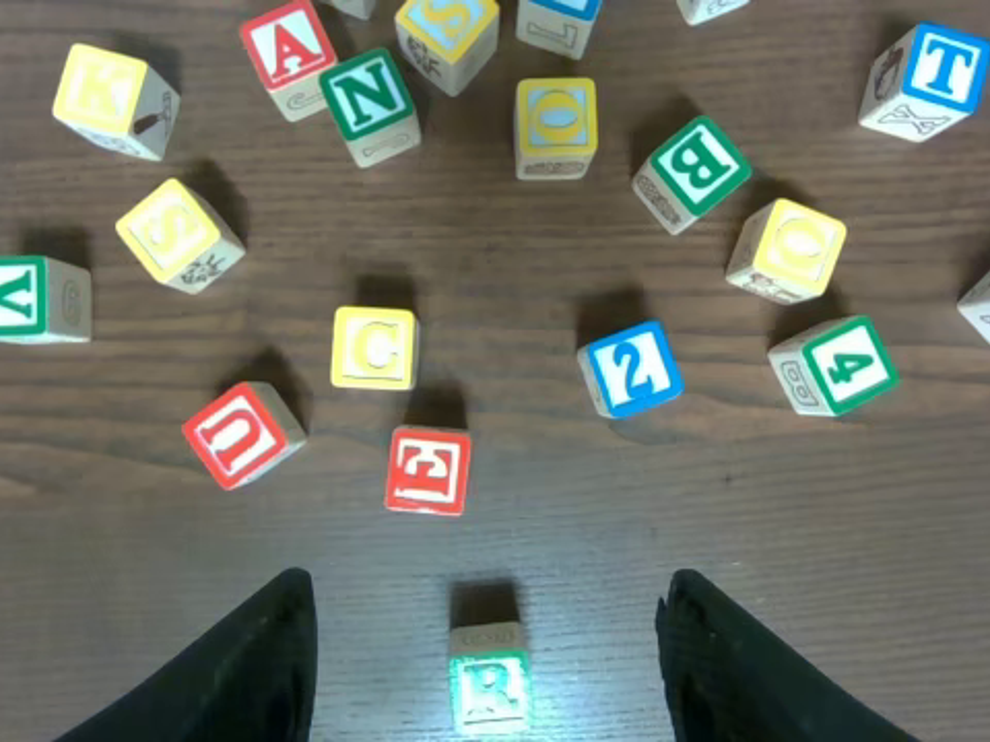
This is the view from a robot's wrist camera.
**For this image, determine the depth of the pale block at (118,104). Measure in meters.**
The pale block at (118,104) sits about 0.251 m away.

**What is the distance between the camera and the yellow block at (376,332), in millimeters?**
Maybe 249 mm.

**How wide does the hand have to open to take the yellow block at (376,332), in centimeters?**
About 3.0 cm, judging by the image.

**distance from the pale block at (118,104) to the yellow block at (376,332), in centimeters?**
roughly 13.1 cm

